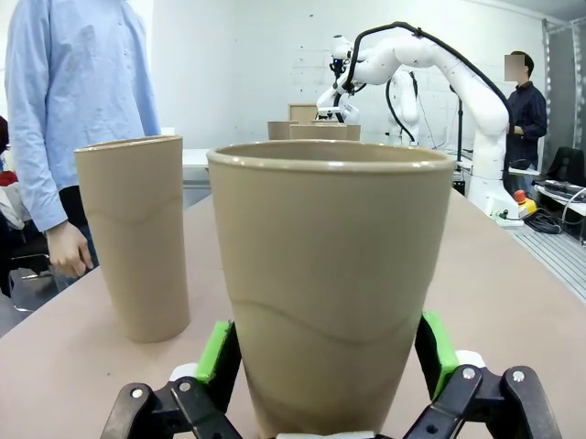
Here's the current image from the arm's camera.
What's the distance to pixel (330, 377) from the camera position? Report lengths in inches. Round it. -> 4 inches
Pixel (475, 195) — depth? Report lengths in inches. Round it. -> 37 inches
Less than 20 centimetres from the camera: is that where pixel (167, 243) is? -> no
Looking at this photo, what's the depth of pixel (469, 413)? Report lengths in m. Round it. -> 0.08 metres
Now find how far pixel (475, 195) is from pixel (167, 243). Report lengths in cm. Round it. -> 99 centimetres
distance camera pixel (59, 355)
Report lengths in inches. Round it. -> 9 inches
